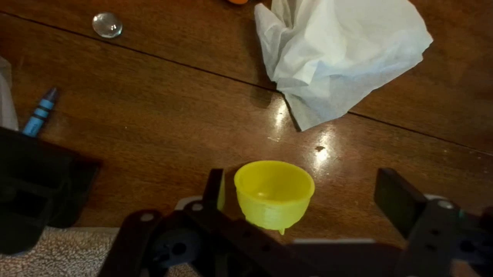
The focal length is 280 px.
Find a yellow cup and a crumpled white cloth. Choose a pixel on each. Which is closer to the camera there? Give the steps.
Yellow cup: pixel (273, 208), depth ≈ 18.7 cm
Crumpled white cloth: pixel (339, 57), depth ≈ 23.6 cm
Compare the depths: 18.7 < 23.6
Closer to the camera: yellow cup
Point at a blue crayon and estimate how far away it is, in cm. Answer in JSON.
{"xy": [38, 115], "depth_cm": 20.0}
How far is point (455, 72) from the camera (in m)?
0.324
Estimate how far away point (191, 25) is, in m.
0.245
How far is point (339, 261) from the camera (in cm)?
8.7
